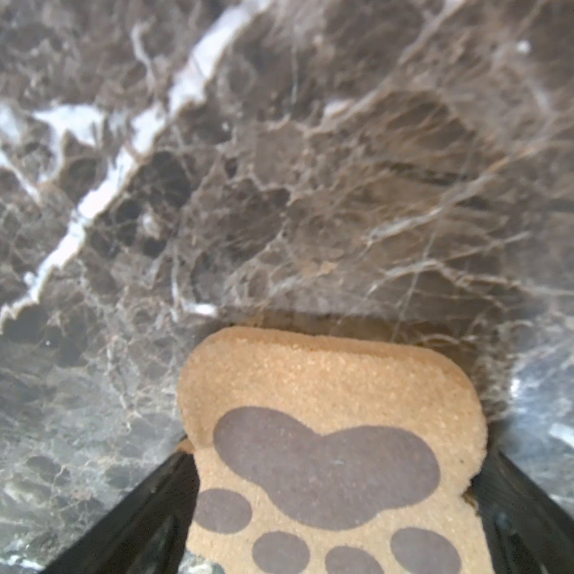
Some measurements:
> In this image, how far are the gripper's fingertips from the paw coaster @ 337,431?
Around 13 mm, I'd say.
